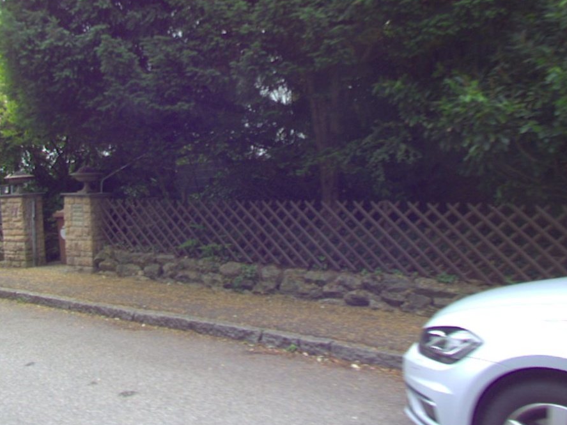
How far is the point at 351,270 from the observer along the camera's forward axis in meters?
7.31

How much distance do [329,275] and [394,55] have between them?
2.40 meters

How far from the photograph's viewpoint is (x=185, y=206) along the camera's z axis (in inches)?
331

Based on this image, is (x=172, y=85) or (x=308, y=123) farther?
(x=308, y=123)

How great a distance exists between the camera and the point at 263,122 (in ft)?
26.9

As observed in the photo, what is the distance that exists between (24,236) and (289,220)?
14.7 ft

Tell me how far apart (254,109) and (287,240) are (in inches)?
60.7

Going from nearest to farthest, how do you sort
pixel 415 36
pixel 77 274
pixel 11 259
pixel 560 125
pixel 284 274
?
pixel 560 125 < pixel 415 36 < pixel 284 274 < pixel 77 274 < pixel 11 259

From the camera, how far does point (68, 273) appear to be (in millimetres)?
9301

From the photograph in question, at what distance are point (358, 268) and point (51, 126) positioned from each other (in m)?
4.67

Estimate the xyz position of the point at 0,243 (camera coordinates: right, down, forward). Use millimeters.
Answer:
(-5010, 545, 10768)

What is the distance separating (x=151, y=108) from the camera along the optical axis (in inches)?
288

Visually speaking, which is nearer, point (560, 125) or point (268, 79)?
point (560, 125)

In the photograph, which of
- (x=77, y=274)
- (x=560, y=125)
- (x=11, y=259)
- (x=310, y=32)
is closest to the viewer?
(x=560, y=125)

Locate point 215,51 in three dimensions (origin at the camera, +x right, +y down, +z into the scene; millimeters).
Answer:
(-729, -1674, 6733)

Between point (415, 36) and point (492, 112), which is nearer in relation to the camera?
point (492, 112)

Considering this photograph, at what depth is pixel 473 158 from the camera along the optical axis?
6.86 m

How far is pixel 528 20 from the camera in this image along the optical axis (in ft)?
20.5

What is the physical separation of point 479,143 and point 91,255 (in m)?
5.64

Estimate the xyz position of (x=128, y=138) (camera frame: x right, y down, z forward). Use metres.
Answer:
(-2.10, -0.98, 8.46)

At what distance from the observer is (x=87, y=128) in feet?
31.0

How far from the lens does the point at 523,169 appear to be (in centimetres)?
637

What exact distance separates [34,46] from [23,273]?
3.64 meters
